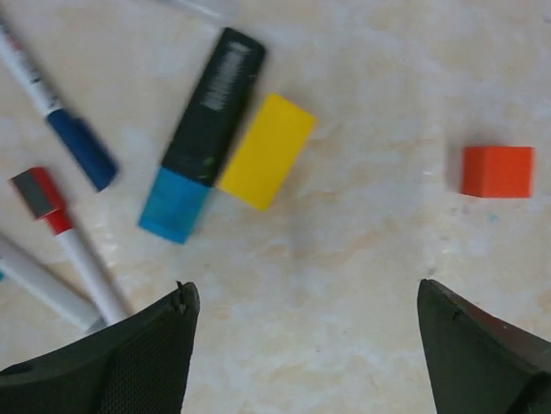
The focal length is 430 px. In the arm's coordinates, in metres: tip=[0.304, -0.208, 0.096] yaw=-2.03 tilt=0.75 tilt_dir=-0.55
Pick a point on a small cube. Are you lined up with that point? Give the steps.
Small cube: at (498, 166)
Where the gripper would land, going straight down: (298, 253)
Gap right in the picture: about 0.094 m
Gap up in the picture: about 0.047 m
Picture right, in the arm's axes = (cos(yaw), sin(yaw)) = (cos(-2.03), sin(-2.03)) = (-0.443, -0.896)
Picture up, in the arm's axes = (-sin(yaw), cos(yaw)) = (0.896, -0.443)
Move = gap right * picture right + gap up * picture up = 0.094 * (-0.443, -0.896) + 0.047 * (0.896, -0.443) = (0.000, -0.105) m
Goal = tip + move = (0.304, -0.208) + (0.000, -0.105) = (0.304, -0.313) m
Length of the move = sqrt(0.000^2 + (-0.105)^2) = 0.105 m
Lined up (within 0.02 m)? 0.105 >= 0.02, so no
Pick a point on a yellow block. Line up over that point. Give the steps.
Yellow block: at (281, 127)
Where the gripper would land, going straight down: (298, 253)
Gap right in the picture: about -0.010 m
Gap up in the picture: about 0.062 m
Picture right, in the arm's axes = (cos(yaw), sin(yaw)) = (cos(-2.03), sin(-2.03)) = (-0.443, -0.896)
Picture up, in the arm's axes = (-sin(yaw), cos(yaw)) = (0.896, -0.443)
Move = gap right * picture right + gap up * picture up = -0.010 * (-0.443, -0.896) + 0.062 * (0.896, -0.443) = (0.060, -0.019) m
Goal = tip + move = (0.304, -0.208) + (0.060, -0.019) = (0.364, -0.227) m
Length of the move = sqrt(0.060^2 + (-0.019)^2) = 0.063 m
Lined up before moving (within 0.02 m)? 0.063 >= 0.02, so no
